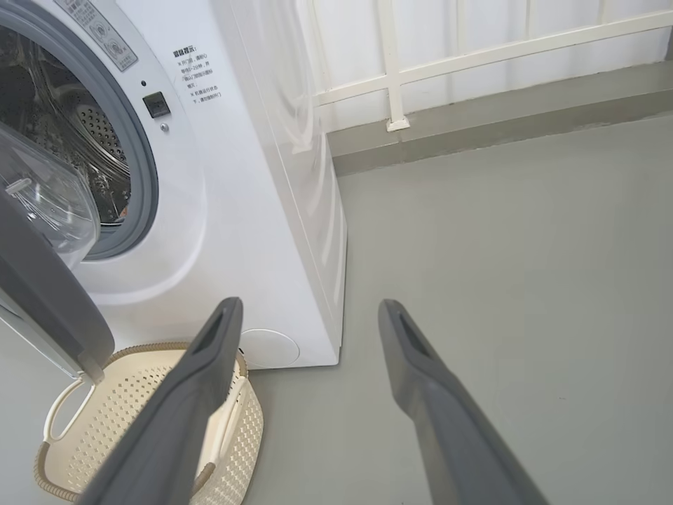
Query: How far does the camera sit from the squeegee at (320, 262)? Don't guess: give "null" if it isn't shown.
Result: null
Query: Where in the image do you see the machine, and how far from the camera (in m)? Don't guess: give "null" if it isn't shown.
Result: (244, 231), 0.393 m
Query: Point to the white railing, then give the depth in m. Don't guess: give "null" if it isn't shown.
Result: (391, 69), 0.997 m
